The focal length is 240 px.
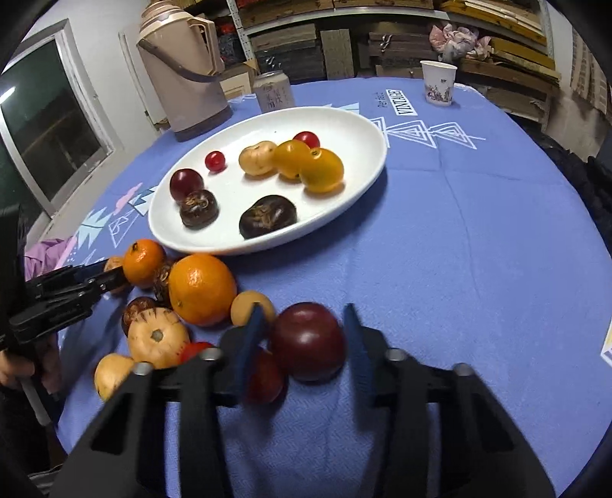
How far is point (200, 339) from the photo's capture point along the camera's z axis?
14.6 centimetres

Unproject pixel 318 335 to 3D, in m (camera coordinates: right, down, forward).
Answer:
(0.007, 0.037, 0.101)

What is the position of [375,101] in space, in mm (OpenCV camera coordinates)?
(137, -281, 358)

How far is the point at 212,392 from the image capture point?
6.0cm

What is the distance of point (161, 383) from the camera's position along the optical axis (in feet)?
0.21

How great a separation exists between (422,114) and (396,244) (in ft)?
0.93

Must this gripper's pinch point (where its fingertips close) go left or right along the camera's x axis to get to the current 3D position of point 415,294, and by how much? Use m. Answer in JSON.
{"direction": "right", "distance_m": 0.070}

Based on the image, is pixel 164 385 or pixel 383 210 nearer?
pixel 164 385

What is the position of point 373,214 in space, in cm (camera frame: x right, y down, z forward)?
(5.8, -3.1, 18.3)

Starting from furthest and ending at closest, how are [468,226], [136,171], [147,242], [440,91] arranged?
1. [136,171]
2. [440,91]
3. [147,242]
4. [468,226]

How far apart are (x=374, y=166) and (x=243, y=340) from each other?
155 mm

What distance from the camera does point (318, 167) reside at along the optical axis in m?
0.17

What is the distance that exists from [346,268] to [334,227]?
0.128 ft

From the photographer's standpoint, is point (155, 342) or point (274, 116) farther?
point (274, 116)

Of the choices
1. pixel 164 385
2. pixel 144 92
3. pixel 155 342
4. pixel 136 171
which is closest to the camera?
pixel 164 385

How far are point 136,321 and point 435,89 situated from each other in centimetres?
52.0

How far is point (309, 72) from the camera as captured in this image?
3.549 feet

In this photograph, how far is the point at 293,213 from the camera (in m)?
0.16

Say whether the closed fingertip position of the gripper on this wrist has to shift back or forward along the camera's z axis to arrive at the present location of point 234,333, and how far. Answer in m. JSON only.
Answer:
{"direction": "back", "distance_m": 0.035}

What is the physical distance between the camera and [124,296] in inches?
7.43

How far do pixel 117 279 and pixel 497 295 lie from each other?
30.9cm

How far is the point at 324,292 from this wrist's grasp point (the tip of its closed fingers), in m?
0.03

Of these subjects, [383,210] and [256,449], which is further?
[383,210]

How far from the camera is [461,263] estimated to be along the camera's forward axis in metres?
0.14

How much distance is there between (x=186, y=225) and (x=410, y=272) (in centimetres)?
19.8

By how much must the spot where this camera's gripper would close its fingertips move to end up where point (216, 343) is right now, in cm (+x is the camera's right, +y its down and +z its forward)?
(-5.9, 2.5, 1.3)

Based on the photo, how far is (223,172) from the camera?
0.879ft
